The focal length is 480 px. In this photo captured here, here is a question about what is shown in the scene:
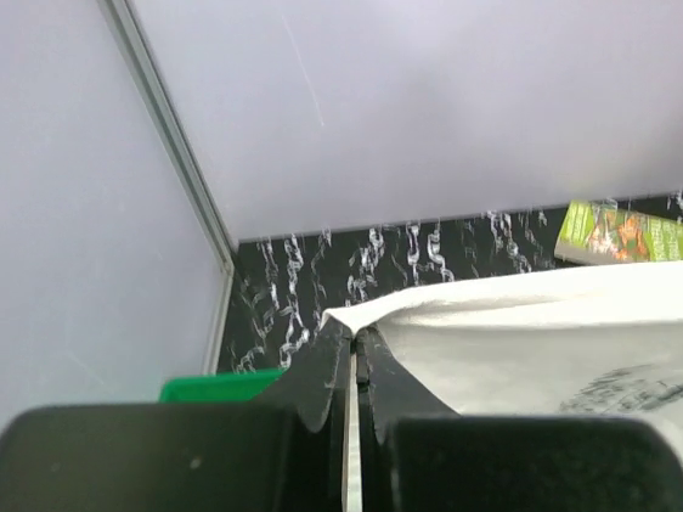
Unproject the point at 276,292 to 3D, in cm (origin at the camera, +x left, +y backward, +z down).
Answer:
(11.4, -84.2, 6.5)

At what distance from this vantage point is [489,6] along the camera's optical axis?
0.638 m

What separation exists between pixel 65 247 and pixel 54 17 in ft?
0.805

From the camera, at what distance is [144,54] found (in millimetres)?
662

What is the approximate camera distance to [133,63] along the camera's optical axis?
0.659 meters

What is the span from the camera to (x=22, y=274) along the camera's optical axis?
1.430ft

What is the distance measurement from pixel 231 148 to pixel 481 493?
0.811m

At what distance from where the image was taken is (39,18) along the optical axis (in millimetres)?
491

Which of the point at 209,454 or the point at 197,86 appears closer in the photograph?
the point at 209,454

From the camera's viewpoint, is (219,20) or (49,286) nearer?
(49,286)

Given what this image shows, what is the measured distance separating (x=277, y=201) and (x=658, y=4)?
0.655 m

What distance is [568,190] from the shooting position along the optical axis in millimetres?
873

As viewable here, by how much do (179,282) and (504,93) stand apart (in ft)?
1.927

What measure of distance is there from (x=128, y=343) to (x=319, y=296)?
32.6 centimetres

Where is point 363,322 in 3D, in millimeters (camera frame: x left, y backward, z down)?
(-6, -131, 18)

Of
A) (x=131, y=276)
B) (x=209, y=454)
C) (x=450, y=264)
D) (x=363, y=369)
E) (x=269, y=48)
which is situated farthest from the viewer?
(x=450, y=264)

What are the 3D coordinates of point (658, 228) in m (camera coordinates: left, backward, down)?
(-0.546, -0.788, -0.048)

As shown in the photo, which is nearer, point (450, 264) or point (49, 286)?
point (49, 286)

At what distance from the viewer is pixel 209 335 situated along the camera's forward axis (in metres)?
0.809

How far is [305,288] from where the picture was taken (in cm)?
84.0

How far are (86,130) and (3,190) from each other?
0.503 ft

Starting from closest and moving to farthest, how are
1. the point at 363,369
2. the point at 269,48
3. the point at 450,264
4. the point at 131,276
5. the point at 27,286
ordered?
the point at 363,369
the point at 27,286
the point at 131,276
the point at 269,48
the point at 450,264

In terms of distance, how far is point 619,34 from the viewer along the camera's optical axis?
0.666 meters
